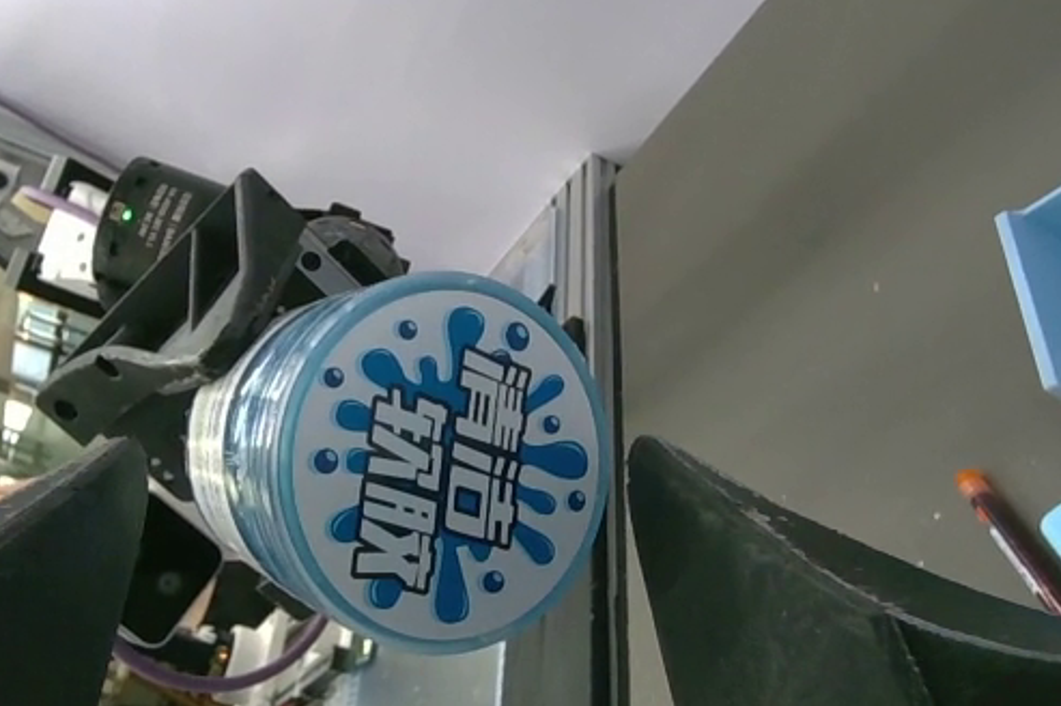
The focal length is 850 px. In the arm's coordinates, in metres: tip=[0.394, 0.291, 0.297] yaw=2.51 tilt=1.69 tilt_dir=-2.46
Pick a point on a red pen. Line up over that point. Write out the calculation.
Red pen: pixel (1040, 569)
Spot straight below the gripper: (385, 452)
Error right in the image ≈ -0.018 m, ignoring height (the point only appears right of the landing spot because of the viewpoint)
Error up in the image ≈ 0.093 m, ignoring height (the point only appears below the landing spot because of the viewpoint)
Image right, in the arm's axes = (cos(yaw), sin(yaw)) = (cos(2.51), sin(2.51)) = (-0.807, 0.590)
Image up, in the arm's axes = (-sin(yaw), cos(yaw)) = (-0.590, -0.807)
Move = error right × image right + error up × image up = -0.018 × (-0.807, 0.590) + 0.093 × (-0.590, -0.807) = (-0.040, -0.086) m
New position = tip + move = (0.394, 0.291) + (-0.040, -0.086) = (0.354, 0.205) m
Length of the move = √((-0.040)² + (-0.086)²) = 0.095 m
Already lined up (within 0.02 m)? 0.095 ≥ 0.02, so no
